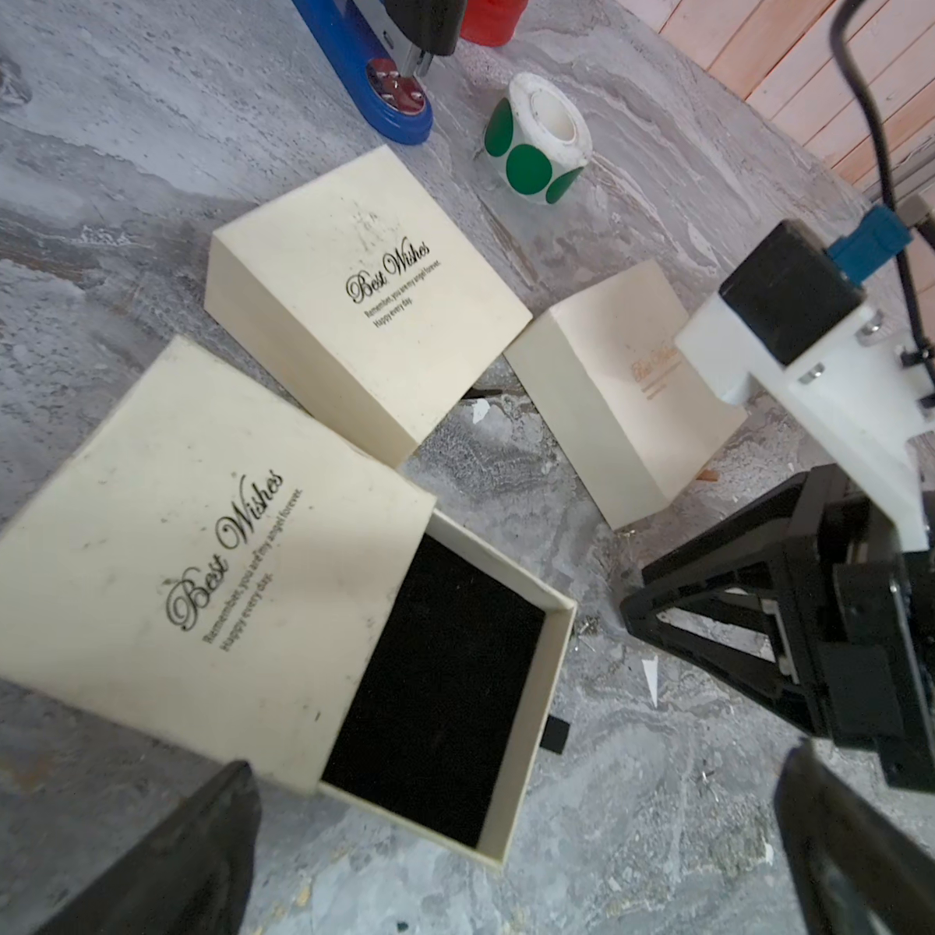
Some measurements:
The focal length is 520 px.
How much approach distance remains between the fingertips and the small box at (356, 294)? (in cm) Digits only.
10.8

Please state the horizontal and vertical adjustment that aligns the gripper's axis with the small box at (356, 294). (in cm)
left by 5.0, up by 6.2

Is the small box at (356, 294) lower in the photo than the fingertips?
no

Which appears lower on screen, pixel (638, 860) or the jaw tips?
pixel (638, 860)

